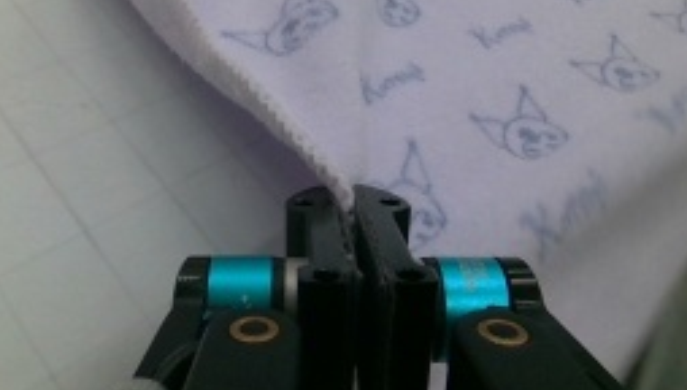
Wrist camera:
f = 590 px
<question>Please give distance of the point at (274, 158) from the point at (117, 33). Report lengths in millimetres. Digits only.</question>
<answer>60</answer>
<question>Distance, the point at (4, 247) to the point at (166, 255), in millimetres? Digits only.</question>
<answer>33</answer>
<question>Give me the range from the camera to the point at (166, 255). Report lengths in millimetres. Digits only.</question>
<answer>121</answer>
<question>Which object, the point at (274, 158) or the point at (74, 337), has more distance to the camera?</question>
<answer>point at (274, 158)</answer>
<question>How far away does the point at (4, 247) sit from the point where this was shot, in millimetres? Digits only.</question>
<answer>112</answer>
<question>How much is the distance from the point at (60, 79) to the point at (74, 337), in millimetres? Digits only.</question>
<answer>69</answer>
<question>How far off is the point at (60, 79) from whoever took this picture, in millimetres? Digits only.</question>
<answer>141</answer>
